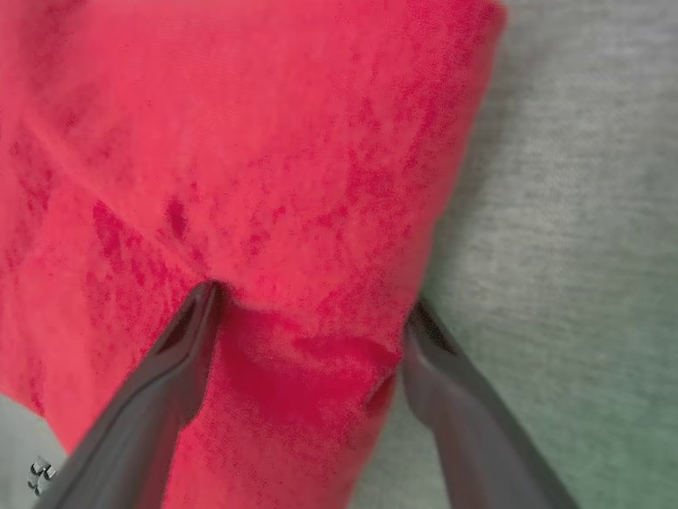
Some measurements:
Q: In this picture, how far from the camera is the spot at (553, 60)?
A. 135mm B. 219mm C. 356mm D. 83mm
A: D
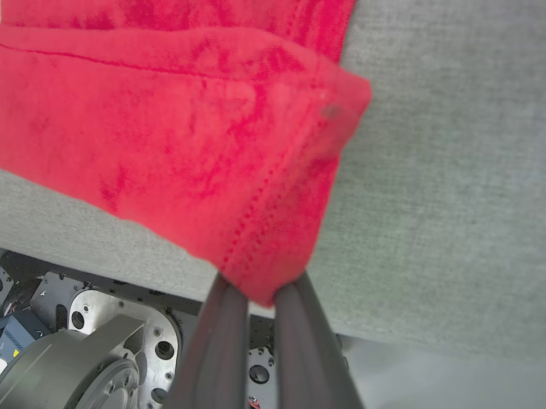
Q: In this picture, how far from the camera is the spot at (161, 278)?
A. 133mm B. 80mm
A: A
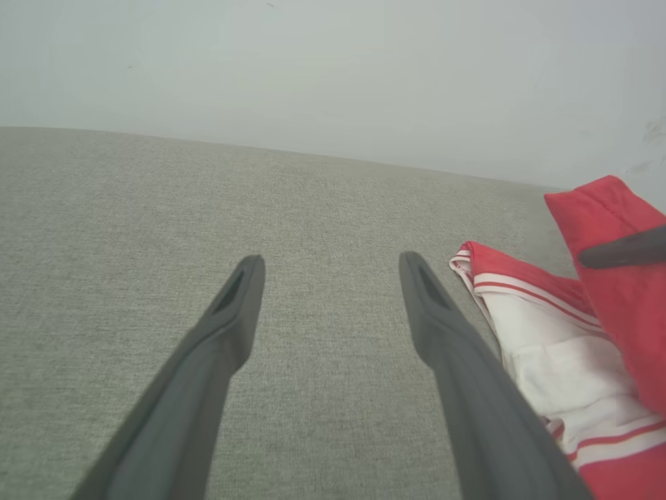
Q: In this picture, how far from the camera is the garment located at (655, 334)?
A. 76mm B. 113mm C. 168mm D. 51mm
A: C
